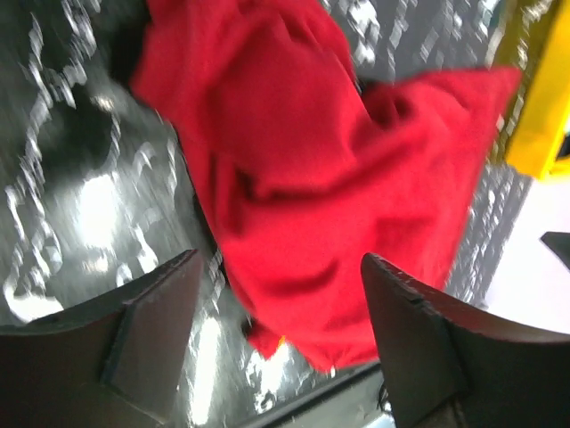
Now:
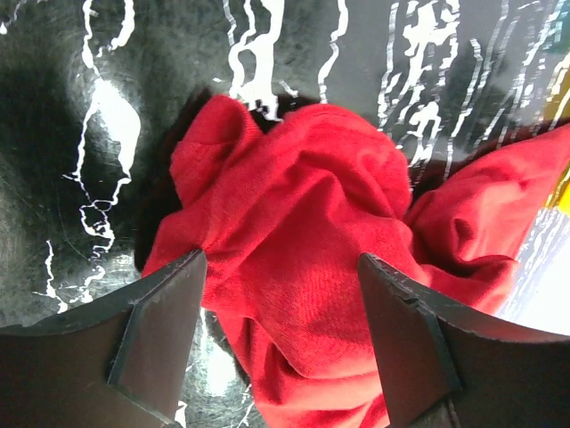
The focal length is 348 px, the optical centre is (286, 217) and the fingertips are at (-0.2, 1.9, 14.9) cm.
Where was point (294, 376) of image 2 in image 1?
[254, 202]
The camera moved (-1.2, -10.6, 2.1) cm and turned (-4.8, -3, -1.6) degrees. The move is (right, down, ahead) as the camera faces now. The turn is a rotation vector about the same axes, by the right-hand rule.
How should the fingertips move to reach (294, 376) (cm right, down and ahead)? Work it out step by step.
Same point in image 1: (254, 202)
Lens distortion: small
Without the rotation = (254, 202) rotated by (4.8, 3, 1.6) degrees = (273, 172)
Parallax in y = 172 − 376 = -204 px
Pixels from centre = 172 − 217 = -45 px
Depth = (focal length × move down − pixels from centre × move ahead) / parallax = (348 × (-10.6) − (-45) × 2.1) / (-204) = (-3688.8 − (-94.5)) / (-204) = -3594.3 / (-204) = 17.6 cm
Right of the camera = (x − centre x) × depth / focal length = (294 − 286) × 17.6 / 348 = 0.4 cm
Down from the camera = (y − centre y) × depth / focal length = (376 − 217) × 17.6 / 348 = 8.0 cm
From the fingertips = (right, down, depth) − fingertips = (0.4, 8.0, 17.6) − (-0.2, 1.9, 14.9) = (0.6, 6.1, 2.7) cm
Is that point where the fingertips would close? no
